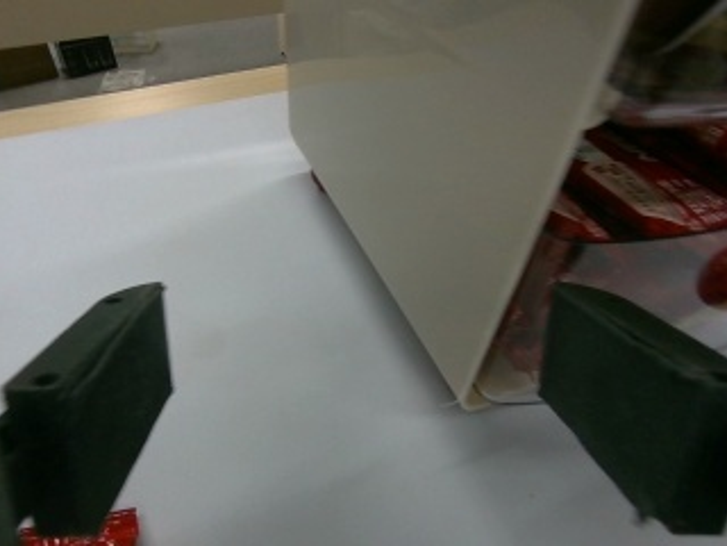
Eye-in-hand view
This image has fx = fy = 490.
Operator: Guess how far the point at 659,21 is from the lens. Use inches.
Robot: 3.3
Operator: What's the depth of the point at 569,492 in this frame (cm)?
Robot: 14.4
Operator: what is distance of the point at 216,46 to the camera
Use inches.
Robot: 76.8
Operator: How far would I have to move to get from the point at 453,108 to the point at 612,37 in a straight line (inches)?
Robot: 1.1
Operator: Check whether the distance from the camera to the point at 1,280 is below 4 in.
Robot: No.
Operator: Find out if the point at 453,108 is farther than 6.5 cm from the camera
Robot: Yes.
